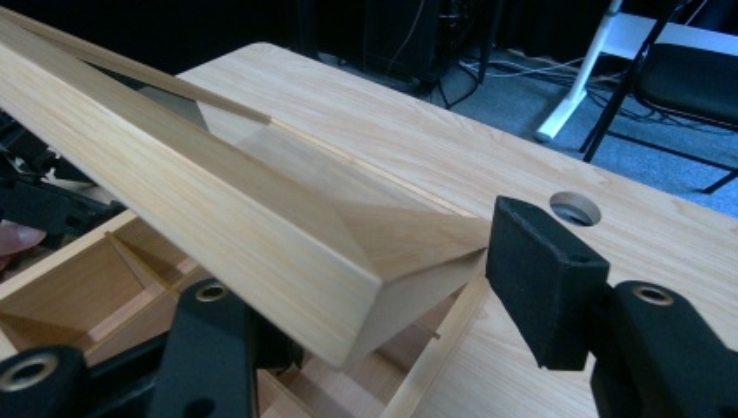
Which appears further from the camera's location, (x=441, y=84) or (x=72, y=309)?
(x=441, y=84)

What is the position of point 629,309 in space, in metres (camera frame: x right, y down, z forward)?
(0.044, 0.017, 0.063)

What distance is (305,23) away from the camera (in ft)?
4.58

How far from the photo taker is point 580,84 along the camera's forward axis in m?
1.56

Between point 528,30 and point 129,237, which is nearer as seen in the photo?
point 129,237

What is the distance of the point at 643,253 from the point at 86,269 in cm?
44.4

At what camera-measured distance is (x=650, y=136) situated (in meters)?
1.51

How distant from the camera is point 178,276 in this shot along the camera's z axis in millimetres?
298

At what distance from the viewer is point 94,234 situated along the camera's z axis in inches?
9.67

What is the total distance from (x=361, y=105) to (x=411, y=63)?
46.81 inches

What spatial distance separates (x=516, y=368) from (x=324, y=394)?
134 mm

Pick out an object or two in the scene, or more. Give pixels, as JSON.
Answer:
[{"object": "lid", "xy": [201, 201]}]

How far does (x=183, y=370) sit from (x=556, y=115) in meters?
1.73

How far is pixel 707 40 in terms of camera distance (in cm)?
124.5

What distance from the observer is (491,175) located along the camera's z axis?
0.41 meters

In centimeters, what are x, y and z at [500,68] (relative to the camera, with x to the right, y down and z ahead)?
(65.3, -69.1, 186.4)

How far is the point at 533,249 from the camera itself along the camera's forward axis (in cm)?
8.1

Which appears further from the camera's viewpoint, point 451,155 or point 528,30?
point 528,30
